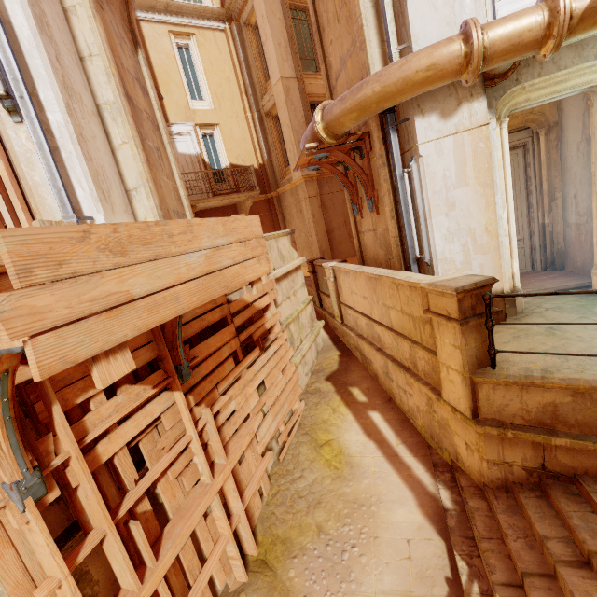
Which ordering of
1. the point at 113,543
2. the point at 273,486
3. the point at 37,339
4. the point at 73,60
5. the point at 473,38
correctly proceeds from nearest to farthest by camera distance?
the point at 37,339 < the point at 113,543 < the point at 473,38 < the point at 73,60 < the point at 273,486

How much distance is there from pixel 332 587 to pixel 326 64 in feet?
32.1

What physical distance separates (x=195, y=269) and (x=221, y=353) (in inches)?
104

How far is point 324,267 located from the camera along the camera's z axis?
361 inches

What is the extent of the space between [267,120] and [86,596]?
16.6 metres

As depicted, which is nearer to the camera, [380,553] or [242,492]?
[380,553]

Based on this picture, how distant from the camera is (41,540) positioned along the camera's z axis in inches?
85.0

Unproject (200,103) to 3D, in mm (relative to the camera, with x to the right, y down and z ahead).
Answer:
(-4701, -9334, 14258)

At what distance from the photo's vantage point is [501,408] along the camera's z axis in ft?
12.3

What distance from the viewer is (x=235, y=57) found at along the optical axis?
567 inches

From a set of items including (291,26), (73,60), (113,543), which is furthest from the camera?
(291,26)

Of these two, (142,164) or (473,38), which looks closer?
(473,38)

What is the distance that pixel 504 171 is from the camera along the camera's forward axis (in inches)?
192

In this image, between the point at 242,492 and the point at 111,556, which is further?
the point at 242,492

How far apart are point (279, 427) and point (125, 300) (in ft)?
17.9

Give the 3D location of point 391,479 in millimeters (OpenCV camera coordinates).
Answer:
(1591, 3110, 5117)

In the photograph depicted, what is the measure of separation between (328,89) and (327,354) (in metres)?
7.09

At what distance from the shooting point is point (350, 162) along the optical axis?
19.8ft

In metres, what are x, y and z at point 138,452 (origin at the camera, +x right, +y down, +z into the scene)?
(-1.80, 1.74, 3.36)

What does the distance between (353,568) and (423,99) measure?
267 inches

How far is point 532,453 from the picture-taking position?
3717mm

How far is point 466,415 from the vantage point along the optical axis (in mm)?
4055

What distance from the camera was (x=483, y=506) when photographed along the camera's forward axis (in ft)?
13.4
